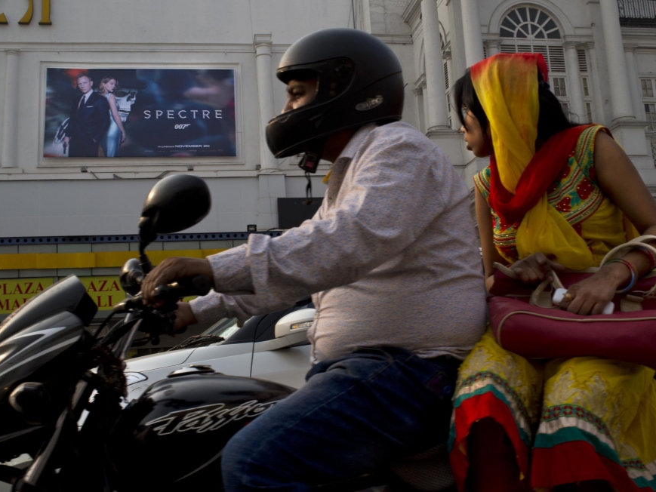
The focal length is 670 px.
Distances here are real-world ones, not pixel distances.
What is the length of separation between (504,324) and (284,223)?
16.7 metres

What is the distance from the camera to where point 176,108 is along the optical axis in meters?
18.3

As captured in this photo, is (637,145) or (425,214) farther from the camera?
(637,145)

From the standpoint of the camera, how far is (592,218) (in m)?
2.03

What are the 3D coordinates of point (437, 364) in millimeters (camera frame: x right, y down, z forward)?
(271, 293, 1677)

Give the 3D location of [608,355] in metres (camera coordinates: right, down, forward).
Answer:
(0.67, 0.26, 1.63)

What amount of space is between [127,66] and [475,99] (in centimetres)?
1794

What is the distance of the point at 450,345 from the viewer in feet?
5.57

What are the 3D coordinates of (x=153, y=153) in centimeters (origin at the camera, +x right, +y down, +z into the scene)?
(-471, -249, 1812)

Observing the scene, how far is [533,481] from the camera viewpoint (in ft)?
5.04

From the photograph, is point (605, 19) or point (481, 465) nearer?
point (481, 465)

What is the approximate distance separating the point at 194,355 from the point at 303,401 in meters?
3.29

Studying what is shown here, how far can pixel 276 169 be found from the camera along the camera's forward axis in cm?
1864

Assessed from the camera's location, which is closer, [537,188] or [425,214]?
[425,214]

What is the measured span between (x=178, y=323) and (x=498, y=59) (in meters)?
1.30

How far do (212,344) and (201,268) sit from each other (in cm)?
357

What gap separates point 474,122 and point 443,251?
0.71 m

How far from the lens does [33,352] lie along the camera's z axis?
154 cm

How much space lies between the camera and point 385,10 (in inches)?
778

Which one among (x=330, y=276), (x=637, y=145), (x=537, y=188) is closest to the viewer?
(x=330, y=276)

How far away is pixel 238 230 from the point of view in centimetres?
1842

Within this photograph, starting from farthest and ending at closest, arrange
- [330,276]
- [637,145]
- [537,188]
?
[637,145] → [537,188] → [330,276]

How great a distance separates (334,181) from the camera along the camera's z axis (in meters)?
1.89
